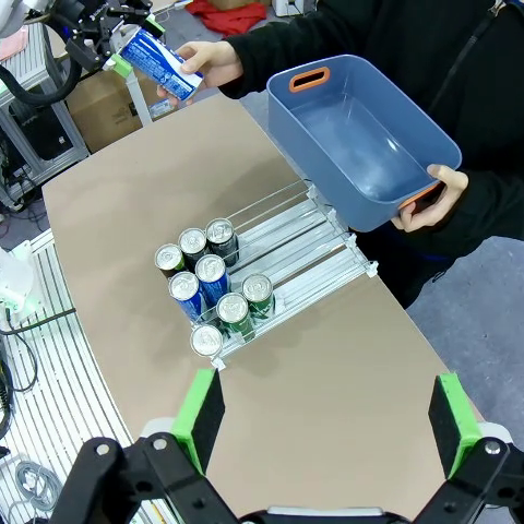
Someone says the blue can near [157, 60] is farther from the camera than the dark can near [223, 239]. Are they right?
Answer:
no
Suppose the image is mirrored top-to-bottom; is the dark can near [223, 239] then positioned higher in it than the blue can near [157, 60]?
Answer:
yes
